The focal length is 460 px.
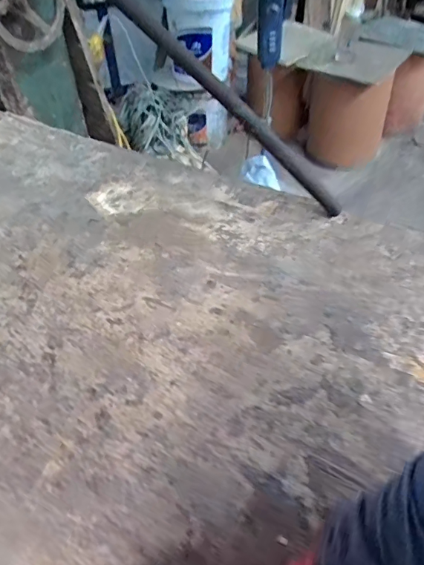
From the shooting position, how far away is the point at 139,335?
1.916 feet

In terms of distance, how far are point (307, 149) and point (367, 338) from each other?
2.118 metres

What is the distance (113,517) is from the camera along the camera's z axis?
17.47 inches

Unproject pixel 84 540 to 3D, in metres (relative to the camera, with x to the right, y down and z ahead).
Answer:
(-0.114, 0.232, 0.431)

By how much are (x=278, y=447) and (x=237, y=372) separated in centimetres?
9.8

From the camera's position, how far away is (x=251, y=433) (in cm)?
48.8

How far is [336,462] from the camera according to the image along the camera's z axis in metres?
0.465

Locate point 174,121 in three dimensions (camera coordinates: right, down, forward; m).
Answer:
(-0.130, -0.554, 1.580)

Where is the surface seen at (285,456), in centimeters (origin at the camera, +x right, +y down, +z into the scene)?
(7.4, 17.5, 47.2)

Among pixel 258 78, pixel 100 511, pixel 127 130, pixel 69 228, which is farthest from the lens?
pixel 258 78

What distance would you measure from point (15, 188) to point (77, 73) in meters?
0.433

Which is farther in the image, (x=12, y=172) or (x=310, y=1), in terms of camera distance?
(x=310, y=1)

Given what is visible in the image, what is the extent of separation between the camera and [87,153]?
877 millimetres

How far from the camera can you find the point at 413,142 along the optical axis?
2475 mm

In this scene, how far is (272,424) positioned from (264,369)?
67 mm

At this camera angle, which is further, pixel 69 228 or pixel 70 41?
pixel 70 41

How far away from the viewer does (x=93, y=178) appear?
32.23 inches

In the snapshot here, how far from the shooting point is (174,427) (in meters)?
0.500

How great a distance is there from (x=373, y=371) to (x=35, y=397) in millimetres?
384

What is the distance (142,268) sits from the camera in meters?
0.664

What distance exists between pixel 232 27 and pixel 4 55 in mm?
1313

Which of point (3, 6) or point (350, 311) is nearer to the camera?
point (350, 311)

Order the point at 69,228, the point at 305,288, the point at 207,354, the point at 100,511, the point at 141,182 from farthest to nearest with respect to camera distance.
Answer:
the point at 141,182
the point at 69,228
the point at 305,288
the point at 207,354
the point at 100,511
